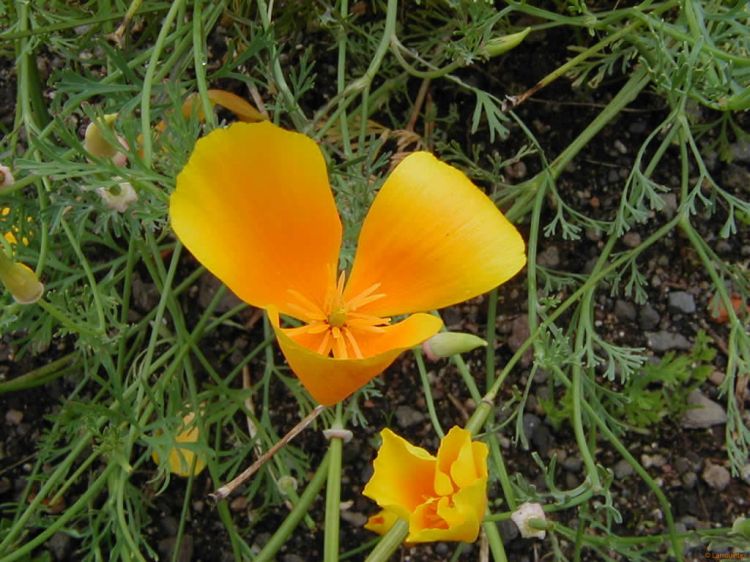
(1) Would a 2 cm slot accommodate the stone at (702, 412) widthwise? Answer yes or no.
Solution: yes
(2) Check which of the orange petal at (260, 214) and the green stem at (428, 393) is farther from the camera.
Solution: the green stem
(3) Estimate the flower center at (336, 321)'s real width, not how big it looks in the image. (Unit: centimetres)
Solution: about 2.0 cm
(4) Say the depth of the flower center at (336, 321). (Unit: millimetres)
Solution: about 258 mm
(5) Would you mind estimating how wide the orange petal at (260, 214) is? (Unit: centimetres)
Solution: about 3.7 cm
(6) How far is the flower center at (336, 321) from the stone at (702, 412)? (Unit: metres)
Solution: about 0.134 m
